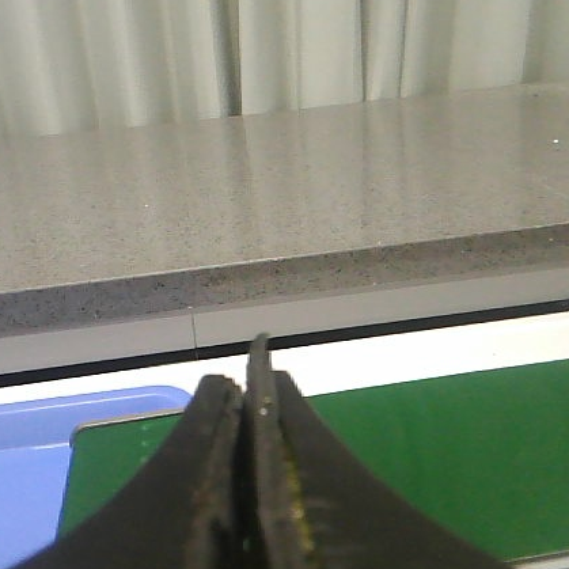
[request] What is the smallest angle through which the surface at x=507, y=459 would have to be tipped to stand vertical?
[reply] about 88 deg
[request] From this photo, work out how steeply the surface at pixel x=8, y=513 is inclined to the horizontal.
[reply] about 1 deg
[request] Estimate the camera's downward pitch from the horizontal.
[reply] about 26 deg
